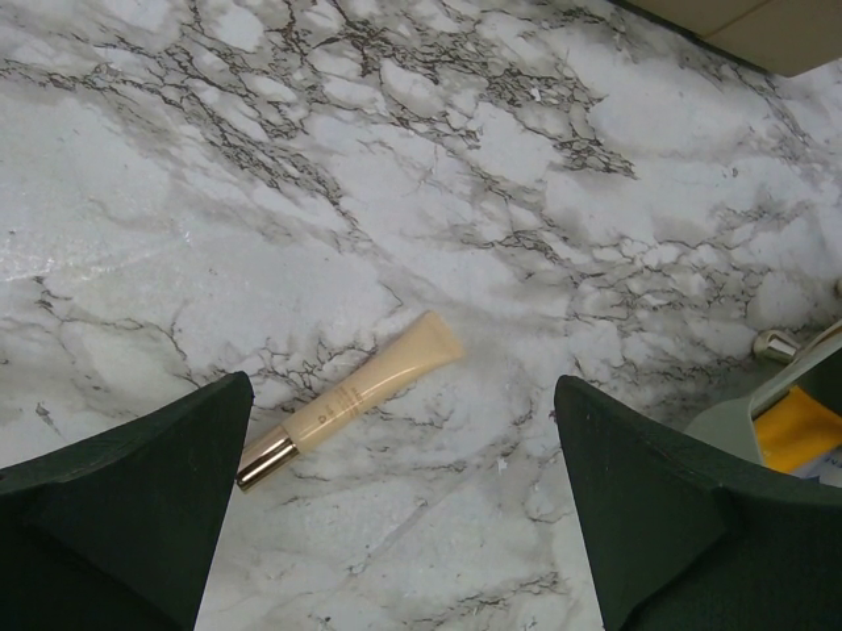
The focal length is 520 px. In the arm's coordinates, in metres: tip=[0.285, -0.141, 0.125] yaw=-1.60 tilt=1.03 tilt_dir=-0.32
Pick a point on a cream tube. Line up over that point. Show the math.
Cream tube: at (428, 345)
Where the gripper would land: (313, 379)
Error right in the image ≈ 0.056 m
Error up in the image ≈ 0.018 m
Image right, in the arm's axes = (cos(yaw), sin(yaw)) = (cos(-1.60), sin(-1.60)) = (-0.029, -1.000)
Image up, in the arm's axes = (-sin(yaw), cos(yaw)) = (1.000, -0.029)
Move = error right × image right + error up × image up = 0.056 × (-0.029, -1.000) + 0.018 × (1.000, -0.029) = (0.016, -0.057) m
Goal = tip + move = (0.285, -0.141) + (0.016, -0.057) = (0.301, -0.198) m
Distance to move = √(0.016² + (-0.057)²) = 0.059 m
Already lined up (within 0.02 m)? 0.059 ≥ 0.02, so no
